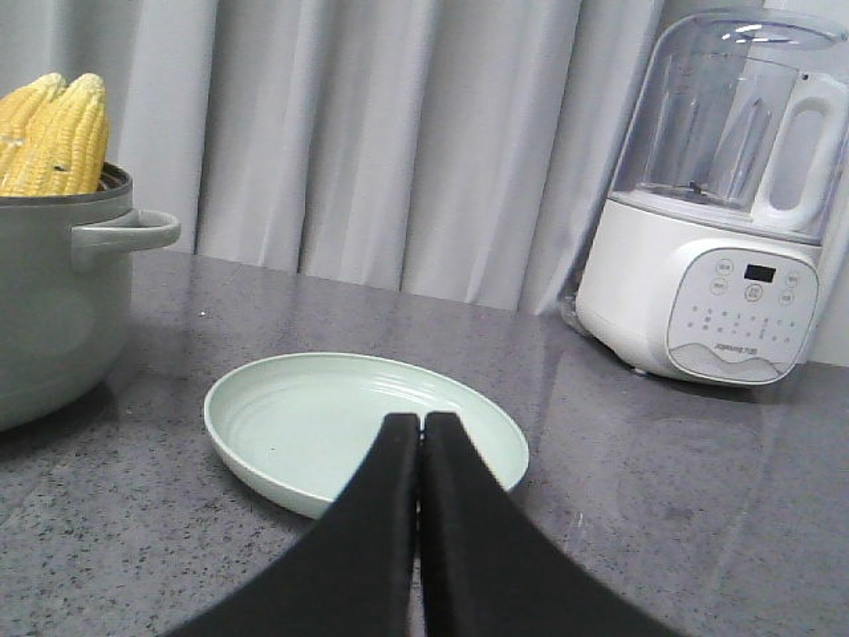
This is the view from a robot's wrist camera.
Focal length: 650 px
**Question:** Turn this picture through a full turn: is the pot at (66, 246) then on the left or right of it?
**Answer:** Left.

**Question:** Turning the camera which way, right or left, would fail to move the white plate at (293, 418) toward the centre of the frame?
**Answer:** Right.

